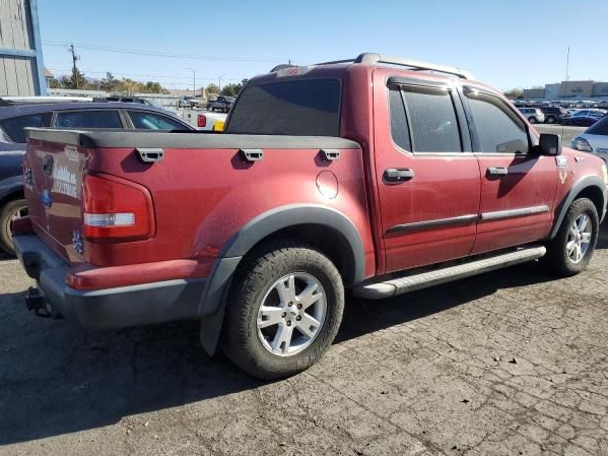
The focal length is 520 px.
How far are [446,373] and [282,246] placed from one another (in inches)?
52.6

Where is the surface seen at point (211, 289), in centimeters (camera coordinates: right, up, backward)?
(-49, -33, -276)

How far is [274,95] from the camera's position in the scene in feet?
13.6

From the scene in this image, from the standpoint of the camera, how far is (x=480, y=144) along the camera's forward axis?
4.18 metres

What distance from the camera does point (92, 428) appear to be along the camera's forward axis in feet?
8.88

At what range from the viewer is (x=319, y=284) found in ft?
10.5

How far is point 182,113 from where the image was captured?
16348 millimetres

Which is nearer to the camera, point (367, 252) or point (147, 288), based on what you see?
point (147, 288)

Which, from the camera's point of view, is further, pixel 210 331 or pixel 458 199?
pixel 458 199

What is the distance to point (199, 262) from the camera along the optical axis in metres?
2.72

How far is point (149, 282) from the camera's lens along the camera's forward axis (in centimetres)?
259

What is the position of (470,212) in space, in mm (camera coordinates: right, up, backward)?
(1286, 118, -4035)

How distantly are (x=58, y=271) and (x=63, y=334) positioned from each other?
3.79ft

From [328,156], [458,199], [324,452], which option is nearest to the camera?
[324,452]

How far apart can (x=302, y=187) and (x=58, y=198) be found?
4.60 feet

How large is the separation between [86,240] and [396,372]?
6.59 ft

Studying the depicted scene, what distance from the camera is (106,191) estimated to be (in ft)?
8.03

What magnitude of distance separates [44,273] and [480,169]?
312cm

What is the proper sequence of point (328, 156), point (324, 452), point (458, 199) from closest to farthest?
point (324, 452), point (328, 156), point (458, 199)

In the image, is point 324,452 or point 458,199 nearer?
point 324,452

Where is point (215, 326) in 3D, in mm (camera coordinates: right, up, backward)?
(-488, -545, -2886)

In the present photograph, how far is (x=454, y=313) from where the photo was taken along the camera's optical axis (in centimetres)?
434

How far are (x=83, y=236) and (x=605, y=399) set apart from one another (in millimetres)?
3020
